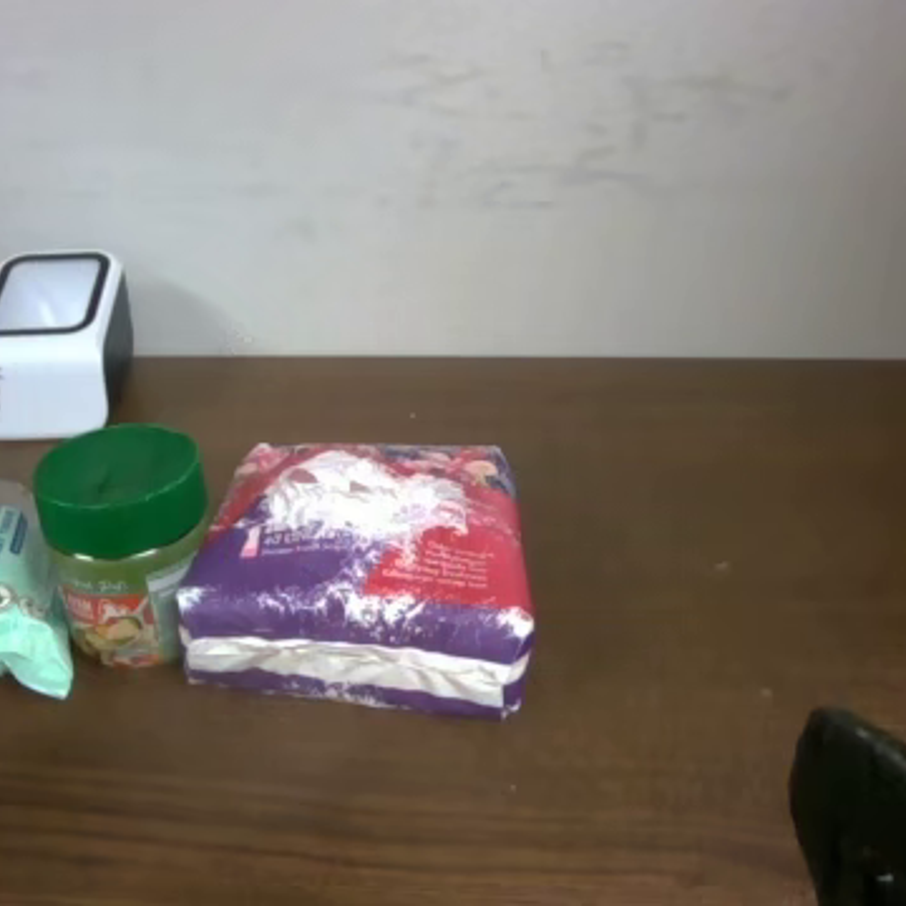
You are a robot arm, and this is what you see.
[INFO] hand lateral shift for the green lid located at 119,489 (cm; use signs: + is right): -9.7
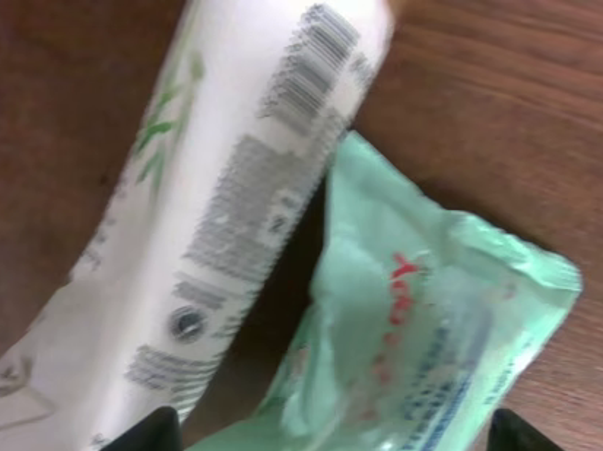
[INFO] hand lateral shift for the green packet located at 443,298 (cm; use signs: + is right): 2.6
